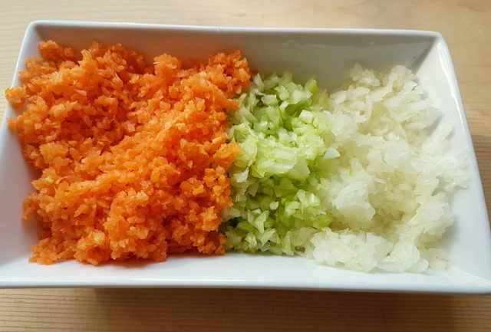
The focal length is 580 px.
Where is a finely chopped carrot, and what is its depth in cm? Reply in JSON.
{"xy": [127, 151], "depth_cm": 25.0}
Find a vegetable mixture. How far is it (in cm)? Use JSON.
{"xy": [232, 163], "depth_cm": 25.6}
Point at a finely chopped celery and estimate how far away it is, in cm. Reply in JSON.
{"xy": [278, 166], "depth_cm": 25.5}
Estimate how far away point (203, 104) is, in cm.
25.4
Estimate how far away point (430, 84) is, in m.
0.272
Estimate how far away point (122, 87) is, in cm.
26.6
